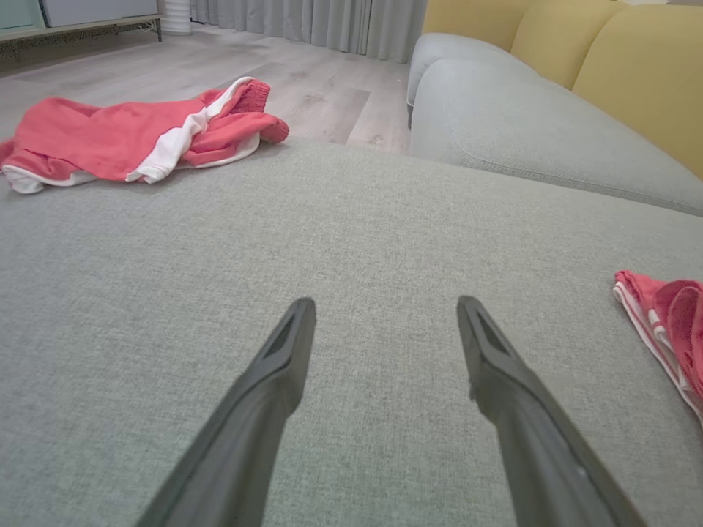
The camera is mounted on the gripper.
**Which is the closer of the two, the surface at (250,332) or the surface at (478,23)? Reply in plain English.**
Closer: the surface at (250,332)

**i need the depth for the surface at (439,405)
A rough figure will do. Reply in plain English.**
It's roughly 16 centimetres from the lens.

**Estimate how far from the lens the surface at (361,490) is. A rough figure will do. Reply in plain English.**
It's 14 centimetres away.

